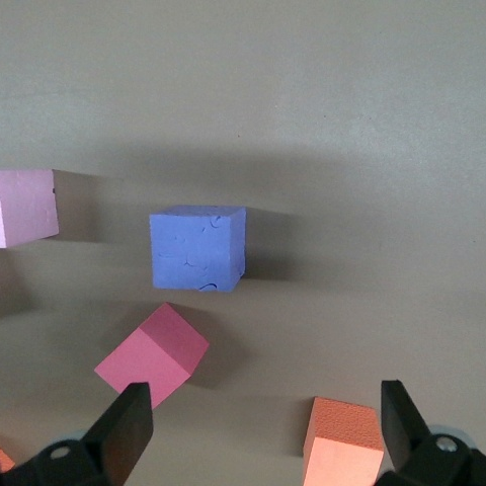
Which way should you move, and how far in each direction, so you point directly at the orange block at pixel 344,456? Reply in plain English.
Before approaching the orange block at pixel 344,456, the arm must first move 5.6 cm to the right and 13.7 cm down.
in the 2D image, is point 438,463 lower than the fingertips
Yes.
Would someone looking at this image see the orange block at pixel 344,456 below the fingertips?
Yes.
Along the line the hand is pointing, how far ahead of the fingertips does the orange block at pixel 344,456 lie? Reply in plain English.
In the gripper's forward direction, the gap from the tips to the orange block at pixel 344,456 measures 14.9 cm.
